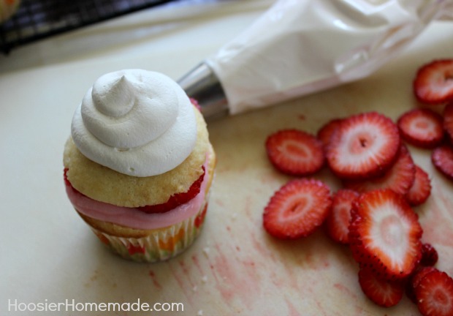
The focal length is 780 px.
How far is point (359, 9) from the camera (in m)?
0.412
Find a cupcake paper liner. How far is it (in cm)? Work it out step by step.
Position in the image: (156, 241)
Edge pixels: (112, 249), (202, 227)
Apparent span = sqrt((202 - 112)^2 + (249 - 227)^2) = 93 px
Actual span ≈ 4.3 cm
Distance = focal length * actual span / apparent span = 780 * 4.3 / 93 = 36.1 cm
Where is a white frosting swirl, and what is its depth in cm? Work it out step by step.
Position in the image: (135, 123)
Edge pixels: (74, 118), (195, 128)
Apparent span = sqrt((195 - 74)^2 + (128 - 118)^2) = 121 px
Actual span ≈ 5.2 cm
Distance = focal length * actual span / apparent span = 780 * 5.2 / 121 = 33.5 cm
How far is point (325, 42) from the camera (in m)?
0.412
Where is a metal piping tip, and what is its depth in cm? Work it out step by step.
Position in the image: (205, 91)
Edge pixels: (192, 69), (222, 116)
Apparent span = sqrt((222 - 192)^2 + (116 - 69)^2) = 56 px
Actual span ≈ 3.0 cm
Distance = focal length * actual span / apparent span = 780 * 3.0 / 56 = 41.8 cm
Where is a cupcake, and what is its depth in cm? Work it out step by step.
Position in the image: (139, 164)
Edge pixels: (126, 69), (153, 261)
Apparent span = sqrt((153 - 126)^2 + (261 - 69)^2) = 194 px
Actual span ≈ 8.4 cm
Distance = focal length * actual span / apparent span = 780 * 8.4 / 194 = 33.8 cm
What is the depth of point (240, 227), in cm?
38.8
